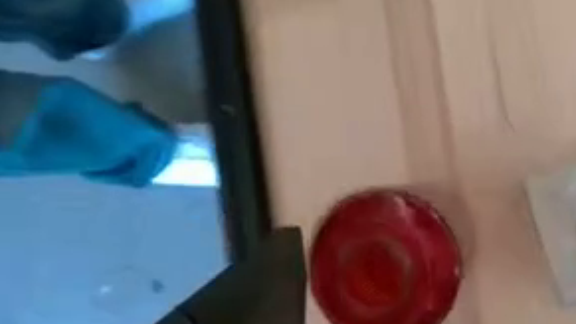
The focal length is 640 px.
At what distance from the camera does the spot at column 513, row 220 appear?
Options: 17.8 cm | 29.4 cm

29.4 cm

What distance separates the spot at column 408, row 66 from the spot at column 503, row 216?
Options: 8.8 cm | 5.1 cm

8.8 cm

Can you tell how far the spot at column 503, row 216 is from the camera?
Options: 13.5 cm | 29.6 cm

29.6 cm

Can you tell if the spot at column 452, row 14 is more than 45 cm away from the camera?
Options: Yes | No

No

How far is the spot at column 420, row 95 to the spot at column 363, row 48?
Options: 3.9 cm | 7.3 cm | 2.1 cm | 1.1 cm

3.9 cm

